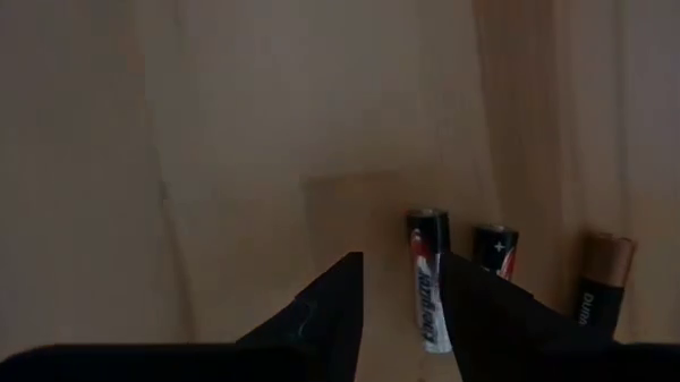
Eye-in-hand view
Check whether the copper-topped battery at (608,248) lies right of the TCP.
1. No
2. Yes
2. Yes
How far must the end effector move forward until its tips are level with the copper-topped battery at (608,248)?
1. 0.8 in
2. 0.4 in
1. 0.8 in
